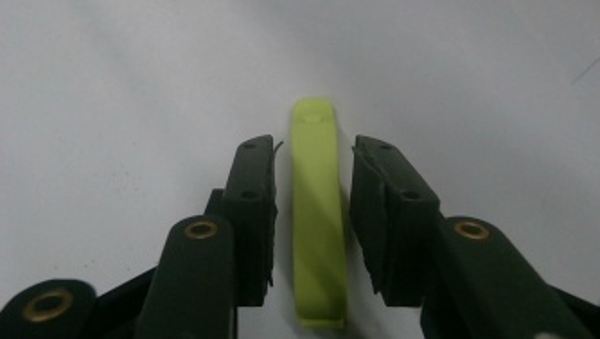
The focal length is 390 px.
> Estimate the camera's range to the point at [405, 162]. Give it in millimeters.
88
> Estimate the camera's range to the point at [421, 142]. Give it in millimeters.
127
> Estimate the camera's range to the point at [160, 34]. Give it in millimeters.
150
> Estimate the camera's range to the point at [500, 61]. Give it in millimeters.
137
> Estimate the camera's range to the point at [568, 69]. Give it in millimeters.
135
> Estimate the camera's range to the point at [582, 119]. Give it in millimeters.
127
